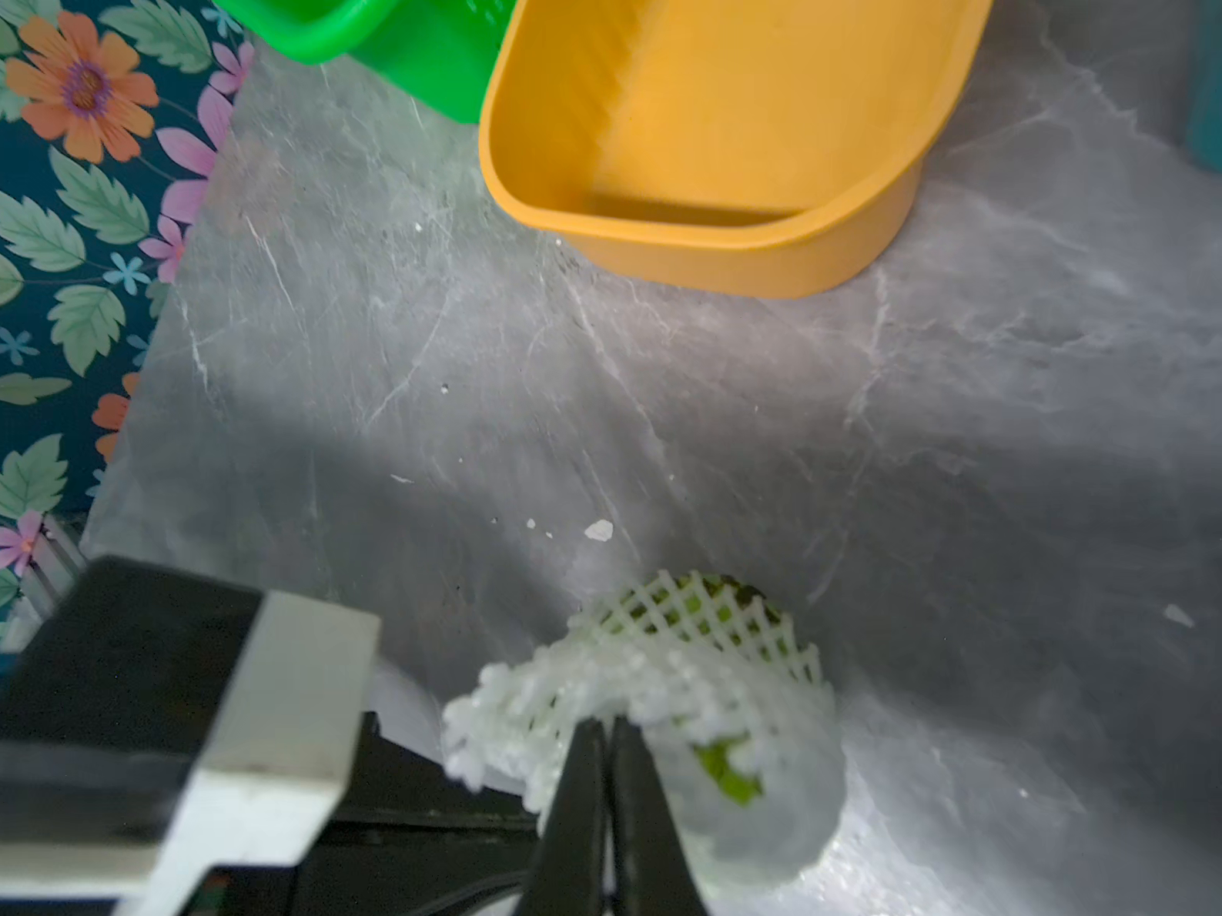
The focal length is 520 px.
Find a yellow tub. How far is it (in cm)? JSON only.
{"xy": [706, 136], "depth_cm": 23.0}
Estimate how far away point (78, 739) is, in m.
0.068
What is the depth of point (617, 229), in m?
0.166
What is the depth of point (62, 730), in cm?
6.7
